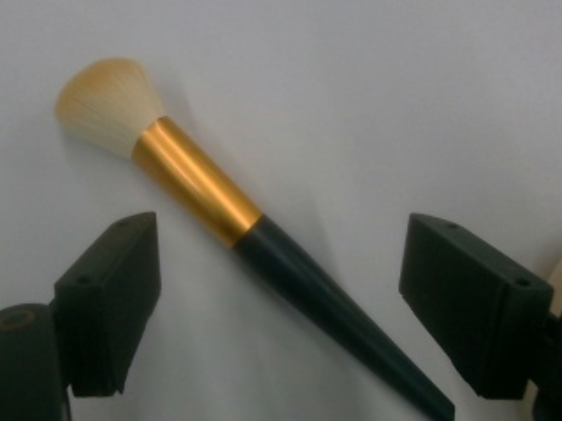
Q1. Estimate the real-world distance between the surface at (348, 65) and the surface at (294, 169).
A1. ~4.8 cm

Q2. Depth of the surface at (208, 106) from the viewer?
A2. Looks like 14.3 cm.

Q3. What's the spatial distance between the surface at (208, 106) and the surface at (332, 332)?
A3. Roughly 9.2 cm.

